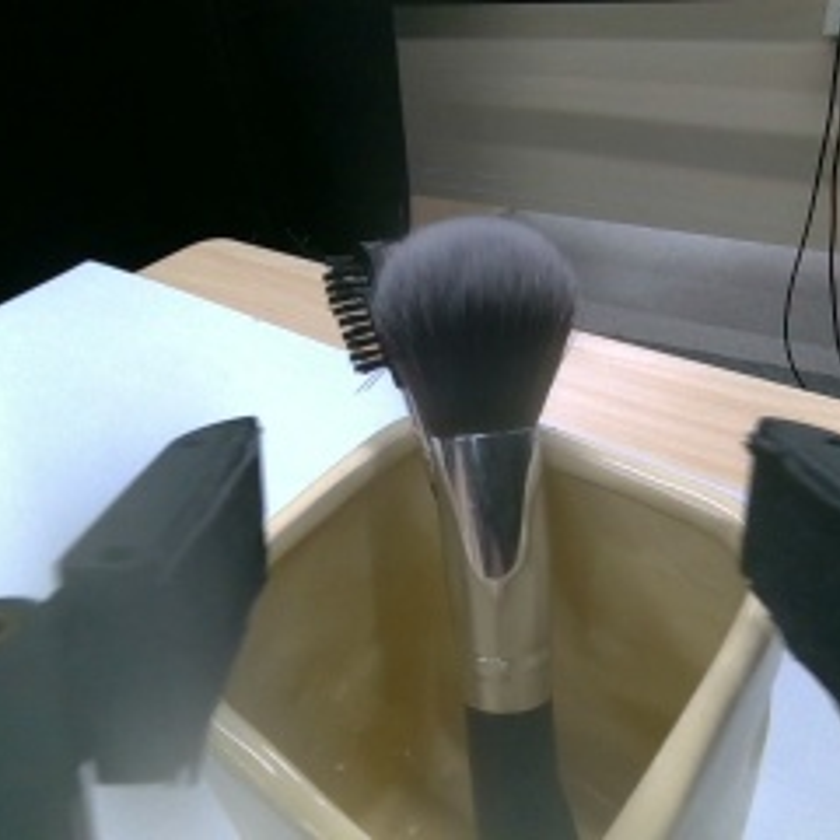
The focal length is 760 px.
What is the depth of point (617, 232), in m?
1.49
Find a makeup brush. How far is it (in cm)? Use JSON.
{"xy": [474, 288], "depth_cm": 12.6}
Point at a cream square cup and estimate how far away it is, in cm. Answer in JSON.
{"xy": [334, 733], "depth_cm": 16.7}
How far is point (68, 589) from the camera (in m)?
0.07
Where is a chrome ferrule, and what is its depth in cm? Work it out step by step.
Position in the image: (484, 463)
Endpoints: (481, 437), (510, 712)
Span in the image = sqrt((510 - 481)**2 + (712 - 437)**2) = 277 px
Physical span ~ 4.8 cm
Distance = focal length * physical span / span in the image = 760 * 4.8 / 277 = 13.2 cm
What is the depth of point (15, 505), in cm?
32.9
